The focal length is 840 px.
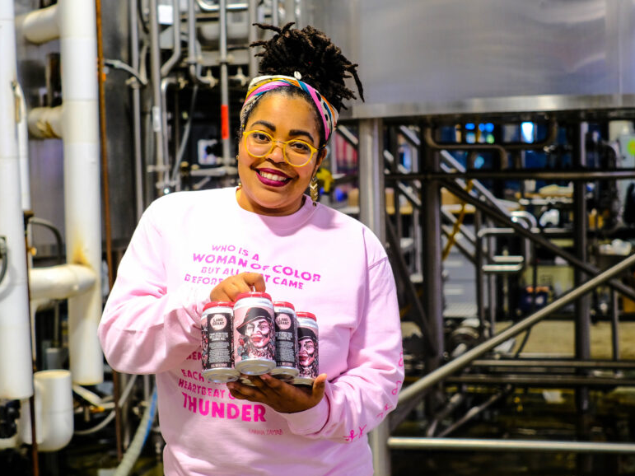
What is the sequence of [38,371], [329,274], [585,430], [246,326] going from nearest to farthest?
[246,326] → [329,274] → [38,371] → [585,430]

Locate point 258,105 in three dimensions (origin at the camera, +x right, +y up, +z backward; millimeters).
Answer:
(-111, 248, -1565)

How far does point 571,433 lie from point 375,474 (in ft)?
5.30

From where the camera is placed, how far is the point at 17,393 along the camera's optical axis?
306 cm

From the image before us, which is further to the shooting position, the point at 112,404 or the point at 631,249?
the point at 631,249

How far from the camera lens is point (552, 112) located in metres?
3.18

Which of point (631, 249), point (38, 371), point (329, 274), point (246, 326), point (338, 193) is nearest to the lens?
point (246, 326)

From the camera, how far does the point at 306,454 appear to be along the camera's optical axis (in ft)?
4.83

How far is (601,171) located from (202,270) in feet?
8.64

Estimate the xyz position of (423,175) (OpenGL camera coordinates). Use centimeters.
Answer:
(50, 29, -394)

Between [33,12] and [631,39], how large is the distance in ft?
7.92

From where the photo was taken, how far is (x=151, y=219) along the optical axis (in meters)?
1.58

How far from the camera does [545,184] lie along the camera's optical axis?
30.1 ft

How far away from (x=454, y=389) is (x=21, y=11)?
356 centimetres

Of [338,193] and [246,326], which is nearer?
[246,326]

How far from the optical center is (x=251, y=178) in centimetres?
153

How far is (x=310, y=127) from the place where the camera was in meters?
1.56

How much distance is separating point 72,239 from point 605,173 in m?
2.27

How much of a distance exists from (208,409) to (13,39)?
2102mm

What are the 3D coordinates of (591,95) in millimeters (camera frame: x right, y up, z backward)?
(987, 515, -3042)

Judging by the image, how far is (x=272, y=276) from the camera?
1485 mm

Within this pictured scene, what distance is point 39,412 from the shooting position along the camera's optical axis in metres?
3.24

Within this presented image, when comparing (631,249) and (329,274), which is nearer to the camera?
(329,274)
